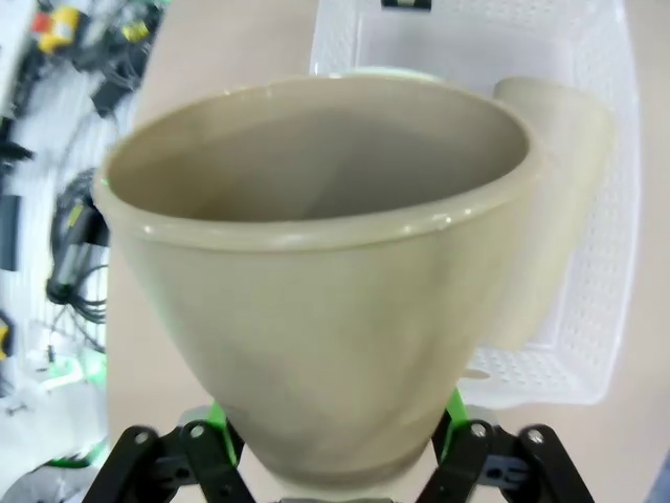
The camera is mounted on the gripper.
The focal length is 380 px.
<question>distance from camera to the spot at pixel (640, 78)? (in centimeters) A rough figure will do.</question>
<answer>Approx. 23 cm</answer>
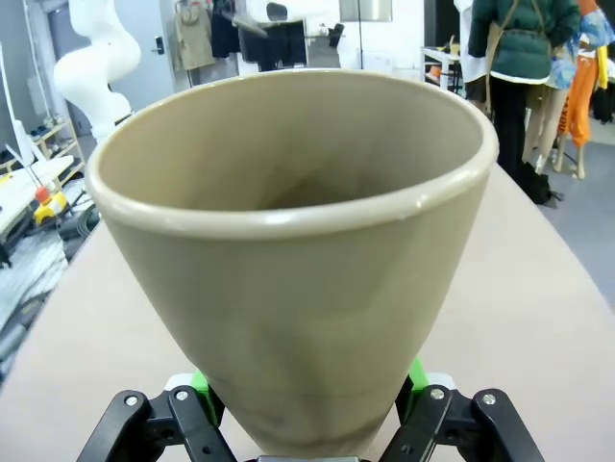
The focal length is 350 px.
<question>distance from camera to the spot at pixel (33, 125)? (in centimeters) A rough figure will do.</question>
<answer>Approx. 242 cm</answer>
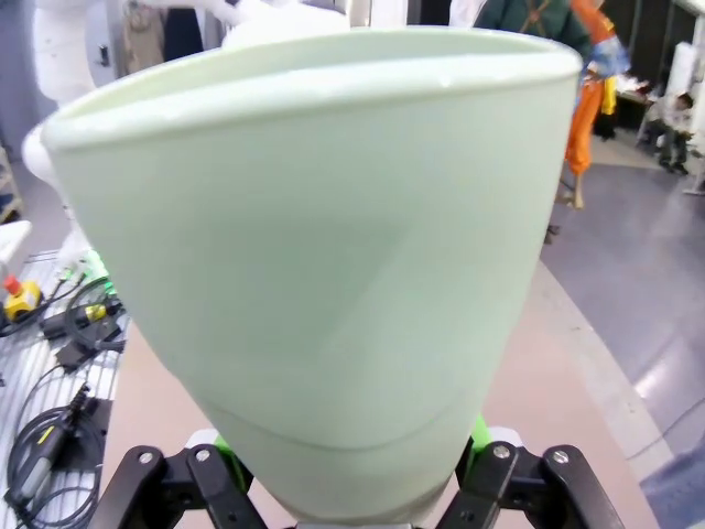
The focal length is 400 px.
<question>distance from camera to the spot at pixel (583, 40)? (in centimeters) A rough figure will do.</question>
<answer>Approx. 140 cm</answer>
